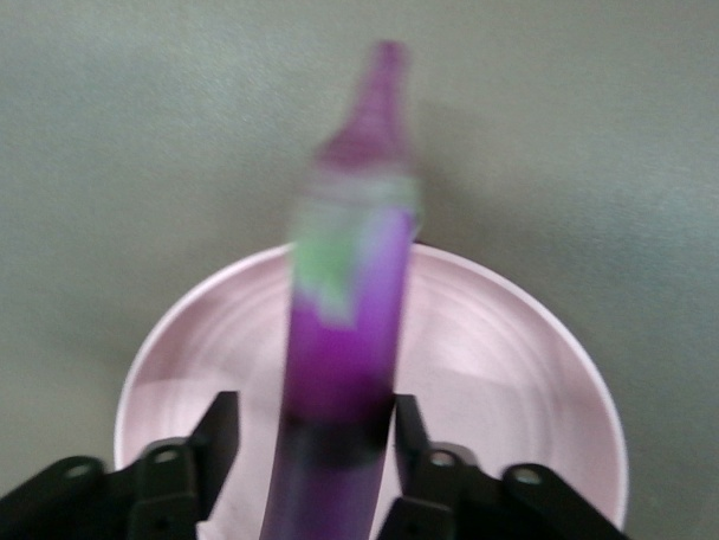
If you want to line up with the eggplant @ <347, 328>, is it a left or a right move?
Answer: right
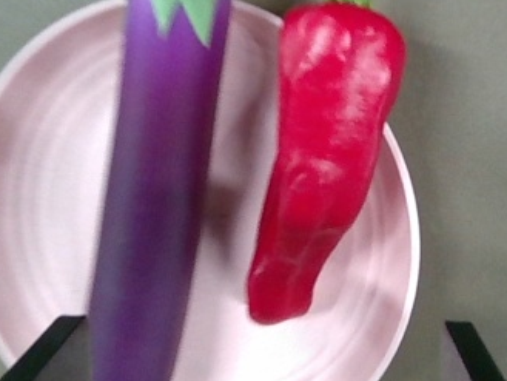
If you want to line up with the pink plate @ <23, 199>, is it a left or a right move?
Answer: left
